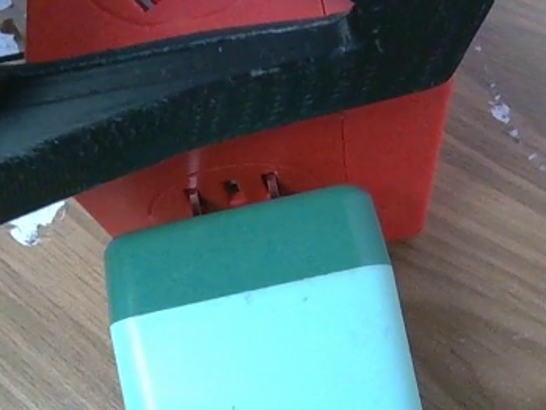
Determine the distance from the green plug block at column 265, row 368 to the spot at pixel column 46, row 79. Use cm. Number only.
4.4

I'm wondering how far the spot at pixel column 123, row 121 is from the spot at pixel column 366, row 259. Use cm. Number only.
3.6

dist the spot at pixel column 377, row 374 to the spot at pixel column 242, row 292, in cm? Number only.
2.1

